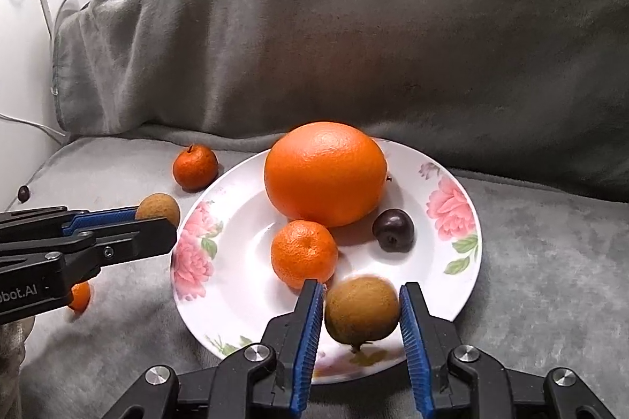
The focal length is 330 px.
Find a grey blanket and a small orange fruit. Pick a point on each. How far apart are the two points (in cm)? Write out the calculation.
Grey blanket: pixel (496, 46), depth ≈ 18.3 cm
Small orange fruit: pixel (303, 252), depth ≈ 16.7 cm
Offset in the image plane ≈ 17.4 cm
Depth offset = 18.3 - 16.7 = 1.6 cm
Distance = sqrt(offset in the image plane^2 + depth offset^2) = sqrt(17.4^2 + 1.6^2) = 17.5 cm
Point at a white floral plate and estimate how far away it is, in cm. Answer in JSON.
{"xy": [228, 290], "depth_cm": 17.4}
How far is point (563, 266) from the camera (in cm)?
17.7
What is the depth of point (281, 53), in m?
0.224
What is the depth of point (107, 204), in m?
0.261
